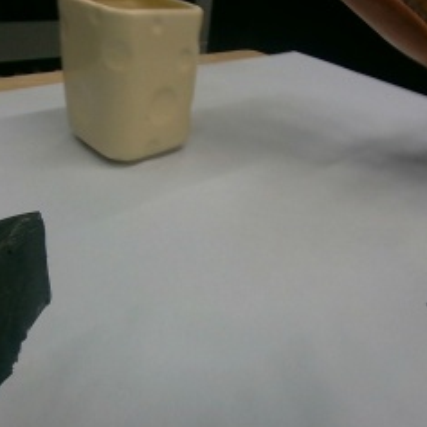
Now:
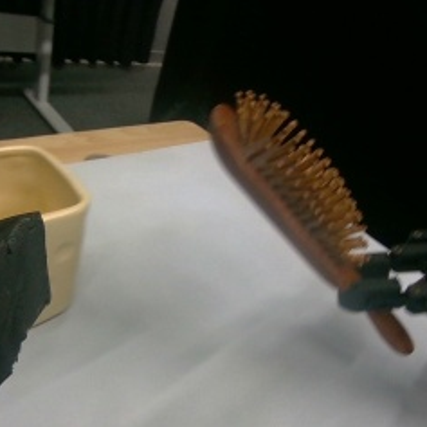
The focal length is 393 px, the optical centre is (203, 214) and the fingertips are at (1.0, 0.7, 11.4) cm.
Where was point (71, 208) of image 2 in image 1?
[184, 9]
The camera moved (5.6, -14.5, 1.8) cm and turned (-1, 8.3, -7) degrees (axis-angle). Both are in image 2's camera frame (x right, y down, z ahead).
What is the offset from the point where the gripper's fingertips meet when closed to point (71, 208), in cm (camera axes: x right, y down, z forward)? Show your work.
Same point in image 1: (184, 9)
Lens distortion: small
Corrected for the turn = (184, 9) rotated by (1, -8.3, 7) degrees = (152, -7)
Parallax in y = -7 - 208 = -215 px
Pixels from centre = -7 - 214 = -221 px
Depth = (focal length * move down - pixels from centre * move ahead) / parallax = (393 * (-14.5) - (-221) * 1.8) / (-215) = (-5698.5 - (-397.8)) / (-215) = -5300.7 / (-215) = 24.7 cm
Right of the camera = (x - centre x) * depth / focal length = (71 - 203) * 24.7 / 393 = -8.3 cm
Down from the camera = (y - centre y) * depth / focal length = (208 - 214) * 24.7 / 393 = -0.4 cm
Offset = (right, down, depth) - fingertips = (-8.3, -0.4, 24.7) - (1.0, 0.7, 11.4) = (-9.3, -1.1, 13.3) cm
Would closing now pinch that exact spot? no
